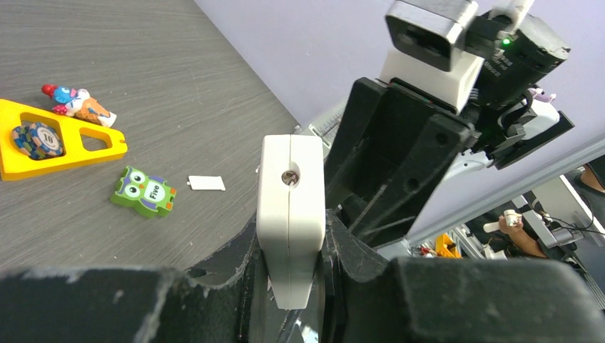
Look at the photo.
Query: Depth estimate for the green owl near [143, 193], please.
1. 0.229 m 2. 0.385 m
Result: 2.
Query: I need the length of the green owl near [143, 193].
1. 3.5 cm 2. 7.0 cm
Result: 2.
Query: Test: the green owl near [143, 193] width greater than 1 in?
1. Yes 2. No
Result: 1.
